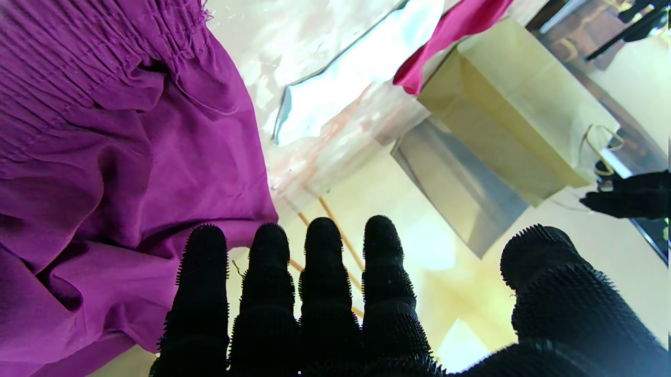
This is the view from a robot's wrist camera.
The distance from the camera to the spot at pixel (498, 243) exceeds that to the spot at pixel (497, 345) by 4.1 inches.
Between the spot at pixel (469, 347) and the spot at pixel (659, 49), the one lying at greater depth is the spot at pixel (659, 49).
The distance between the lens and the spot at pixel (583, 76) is 56.7 inches.
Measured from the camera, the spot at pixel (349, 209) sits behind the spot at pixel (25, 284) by 22.9 inches.
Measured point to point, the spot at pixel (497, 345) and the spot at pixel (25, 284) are 33.0 inches apart.
